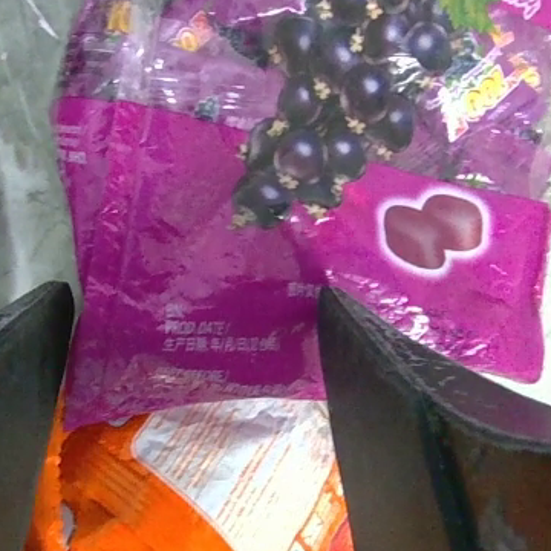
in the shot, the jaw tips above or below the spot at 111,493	Above
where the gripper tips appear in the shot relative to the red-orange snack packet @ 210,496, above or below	Above
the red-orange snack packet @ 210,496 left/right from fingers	Left: 3 millimetres
